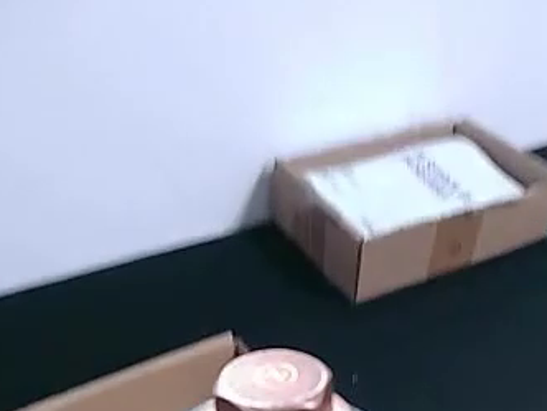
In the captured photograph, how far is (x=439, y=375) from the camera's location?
534mm

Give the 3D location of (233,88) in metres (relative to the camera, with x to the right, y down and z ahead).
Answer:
(-0.032, -0.096, 0.636)

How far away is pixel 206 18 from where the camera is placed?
60.0 centimetres

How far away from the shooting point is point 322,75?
26.35 inches

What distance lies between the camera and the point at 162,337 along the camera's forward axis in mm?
575

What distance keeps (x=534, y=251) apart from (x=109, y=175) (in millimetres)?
389

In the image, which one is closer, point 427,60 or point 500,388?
point 500,388

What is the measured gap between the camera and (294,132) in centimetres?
68.4

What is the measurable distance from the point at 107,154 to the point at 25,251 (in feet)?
0.335

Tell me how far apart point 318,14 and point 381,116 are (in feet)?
0.416

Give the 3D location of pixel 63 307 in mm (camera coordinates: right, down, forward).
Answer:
(-166, 82, 611)

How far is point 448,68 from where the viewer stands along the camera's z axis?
73.4cm

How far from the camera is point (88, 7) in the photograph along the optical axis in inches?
21.94

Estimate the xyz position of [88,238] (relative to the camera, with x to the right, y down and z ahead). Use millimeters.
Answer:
(-151, 28, 636)

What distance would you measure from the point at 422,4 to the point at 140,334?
1.256 ft

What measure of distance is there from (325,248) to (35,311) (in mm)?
237

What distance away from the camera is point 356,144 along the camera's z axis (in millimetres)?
713

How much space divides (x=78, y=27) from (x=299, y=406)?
1.641 feet

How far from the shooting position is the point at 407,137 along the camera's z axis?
29.35 inches
